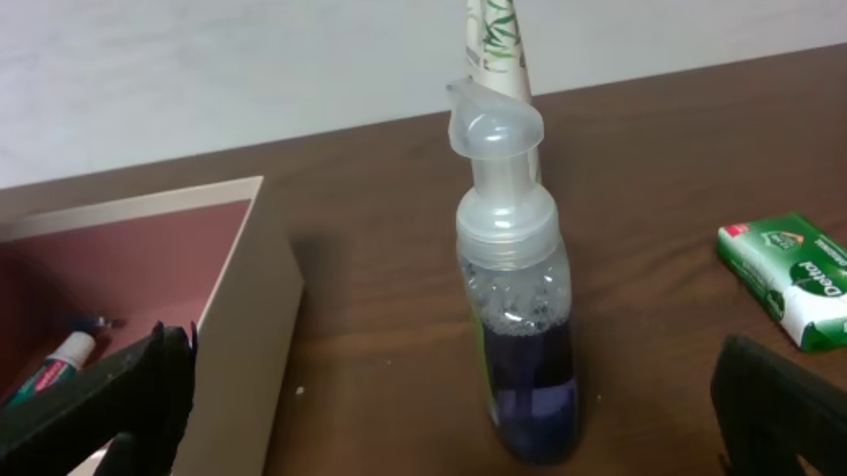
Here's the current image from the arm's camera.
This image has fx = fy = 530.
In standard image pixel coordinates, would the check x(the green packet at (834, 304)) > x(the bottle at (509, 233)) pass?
Yes.
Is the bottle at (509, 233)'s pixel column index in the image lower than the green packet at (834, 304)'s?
Yes.
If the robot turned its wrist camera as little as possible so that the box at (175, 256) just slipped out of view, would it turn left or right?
Right.
